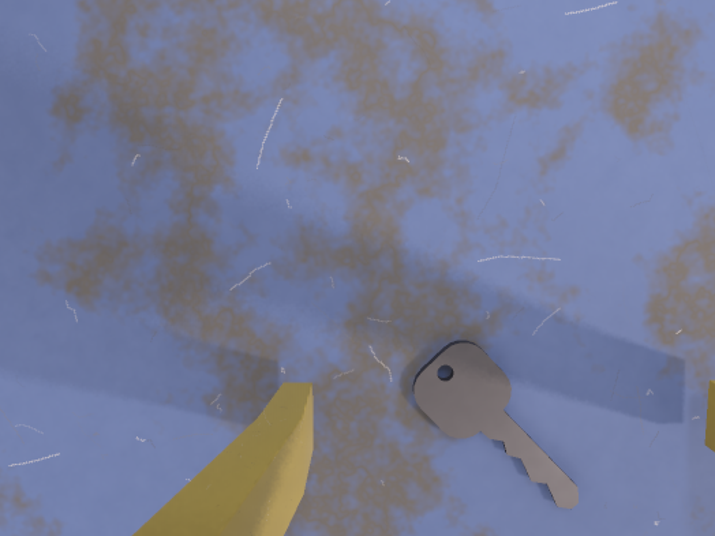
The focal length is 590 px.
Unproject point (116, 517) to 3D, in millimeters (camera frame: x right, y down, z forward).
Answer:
(-59, 61, 147)

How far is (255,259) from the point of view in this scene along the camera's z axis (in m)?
0.141

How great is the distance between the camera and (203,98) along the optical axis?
0.137m

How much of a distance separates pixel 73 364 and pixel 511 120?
4.70 inches

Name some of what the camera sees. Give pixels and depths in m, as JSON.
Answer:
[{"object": "key", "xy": [483, 411], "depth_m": 0.140}]

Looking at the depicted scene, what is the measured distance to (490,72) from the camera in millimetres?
135

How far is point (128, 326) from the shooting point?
5.61 inches

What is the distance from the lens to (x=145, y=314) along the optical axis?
0.142 metres

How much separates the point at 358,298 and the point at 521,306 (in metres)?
0.040

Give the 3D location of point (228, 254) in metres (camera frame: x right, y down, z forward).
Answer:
(-0.030, -0.003, 0.140)

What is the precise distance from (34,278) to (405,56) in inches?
4.00

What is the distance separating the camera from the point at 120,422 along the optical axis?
145 millimetres

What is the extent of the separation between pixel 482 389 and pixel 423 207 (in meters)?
0.046

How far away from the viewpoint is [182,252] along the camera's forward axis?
14.1cm

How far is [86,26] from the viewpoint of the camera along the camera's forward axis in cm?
13.6
